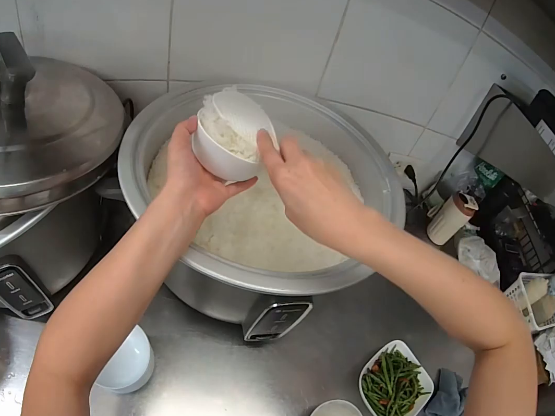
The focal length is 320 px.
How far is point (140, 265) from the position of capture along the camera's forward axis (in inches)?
10.33

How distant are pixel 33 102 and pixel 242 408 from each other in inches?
23.38

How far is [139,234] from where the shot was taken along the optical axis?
10.61 inches

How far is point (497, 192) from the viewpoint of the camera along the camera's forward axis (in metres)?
0.782

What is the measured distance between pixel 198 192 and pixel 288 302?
0.177 m

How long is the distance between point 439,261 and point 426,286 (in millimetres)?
25

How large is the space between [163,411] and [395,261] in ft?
1.398

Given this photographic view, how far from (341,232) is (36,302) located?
446 millimetres

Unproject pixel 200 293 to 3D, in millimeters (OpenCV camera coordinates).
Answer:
(-130, 145, 520)

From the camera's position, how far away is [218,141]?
1.113 feet

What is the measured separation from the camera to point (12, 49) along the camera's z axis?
0.299m

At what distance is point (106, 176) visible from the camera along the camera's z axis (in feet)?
1.373

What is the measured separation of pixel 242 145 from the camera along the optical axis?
1.130ft

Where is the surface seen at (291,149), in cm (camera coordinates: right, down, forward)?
(1.5, -6.0, 32.2)

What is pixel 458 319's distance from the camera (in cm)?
24.5

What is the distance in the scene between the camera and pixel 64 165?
366 millimetres

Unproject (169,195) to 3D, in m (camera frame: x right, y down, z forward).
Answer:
(-0.100, -0.013, 0.289)
